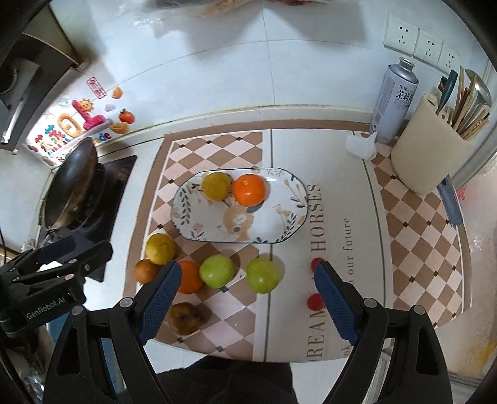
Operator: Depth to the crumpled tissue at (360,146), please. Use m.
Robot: About 0.39 metres.
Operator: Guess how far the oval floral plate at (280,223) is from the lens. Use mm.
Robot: Maybe 357 millimetres.
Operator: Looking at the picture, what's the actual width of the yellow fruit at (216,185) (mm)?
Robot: 59 millimetres wide.
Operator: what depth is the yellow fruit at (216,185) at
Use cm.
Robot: About 36 centimetres.
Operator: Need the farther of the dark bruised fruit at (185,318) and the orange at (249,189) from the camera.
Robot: the orange
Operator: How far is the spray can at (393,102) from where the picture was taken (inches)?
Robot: It's 11 inches away.
